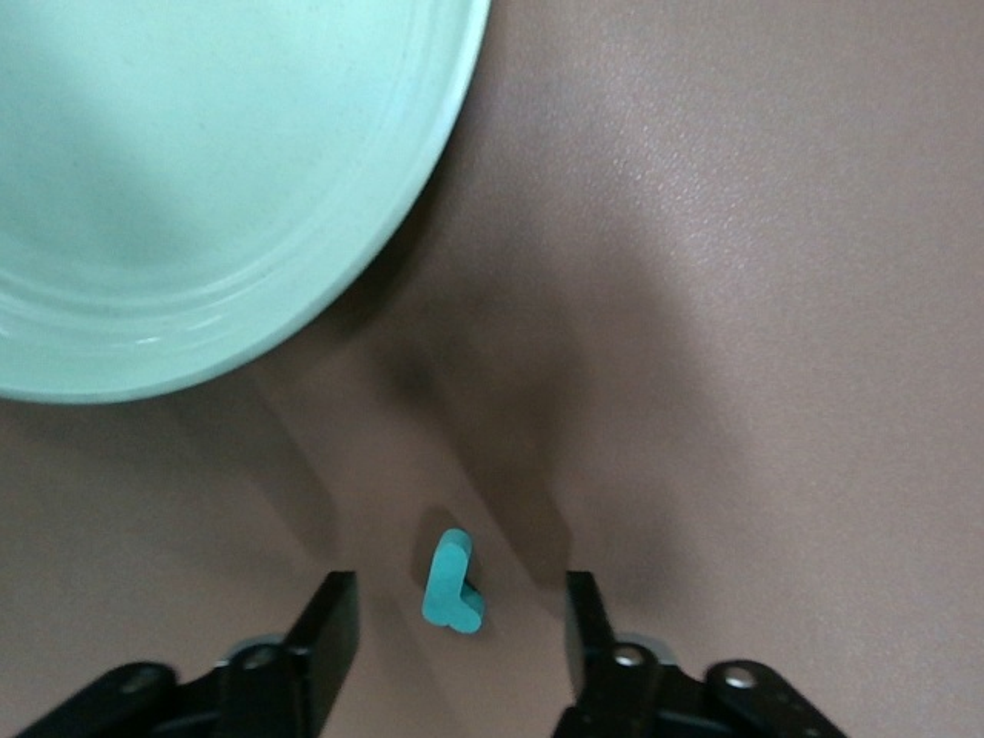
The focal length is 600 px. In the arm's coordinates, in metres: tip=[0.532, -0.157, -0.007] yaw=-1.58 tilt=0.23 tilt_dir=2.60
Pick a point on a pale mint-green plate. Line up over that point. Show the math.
Pale mint-green plate: pixel (200, 185)
Going straight down, the gripper lands at: (459, 601)
Offset right in the picture ≈ -0.058 m
Offset up in the picture ≈ 0.111 m
Picture right, in the arm's axes = (cos(yaw), sin(yaw)) = (cos(-1.58), sin(-1.58)) = (-0.009, -1.000)
Picture up, in the arm's axes = (-sin(yaw), cos(yaw)) = (1.000, -0.009)
Move = offset right · picture right + offset up · picture up = -0.058 · (-0.009, -1.000) + 0.111 · (1.000, -0.009) = (0.112, 0.057) m
Target = tip + move = (0.532, -0.157) + (0.112, 0.057) = (0.644, -0.100) m
Length of the move = √(0.112² + 0.057²) = 0.126 m
Lined up before the move (within 0.02 m)? 0.126 ≥ 0.02, so no
